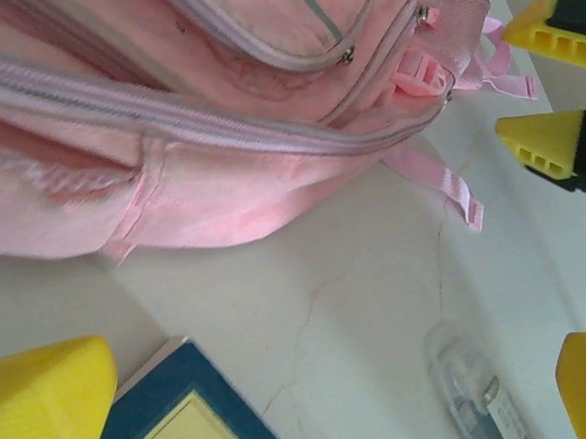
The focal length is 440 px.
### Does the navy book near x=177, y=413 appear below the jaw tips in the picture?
Yes.

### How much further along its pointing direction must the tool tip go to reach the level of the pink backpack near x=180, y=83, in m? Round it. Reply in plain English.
The approach depth from the fingertips to the pink backpack near x=180, y=83 is about 0.10 m.

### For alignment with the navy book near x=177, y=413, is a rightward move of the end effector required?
No

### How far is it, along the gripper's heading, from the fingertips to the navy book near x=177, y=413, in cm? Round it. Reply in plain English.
The remaining forward travel before the fingers are even with the navy book near x=177, y=413 is 4 cm.

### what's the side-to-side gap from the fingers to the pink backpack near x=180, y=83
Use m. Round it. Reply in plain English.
The arm's lateral step to align the jaws with the pink backpack near x=180, y=83 is 0.06 m to the left.

